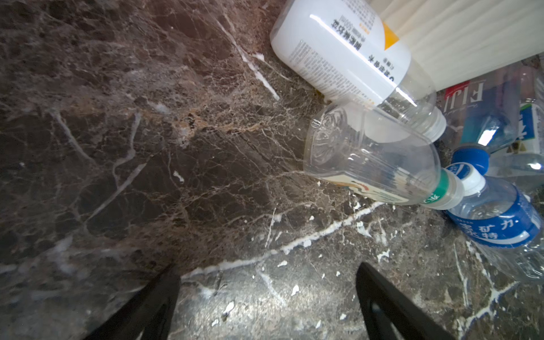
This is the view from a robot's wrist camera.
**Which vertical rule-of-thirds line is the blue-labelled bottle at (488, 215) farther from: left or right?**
left

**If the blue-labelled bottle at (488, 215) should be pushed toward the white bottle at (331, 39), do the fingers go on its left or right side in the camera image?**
right

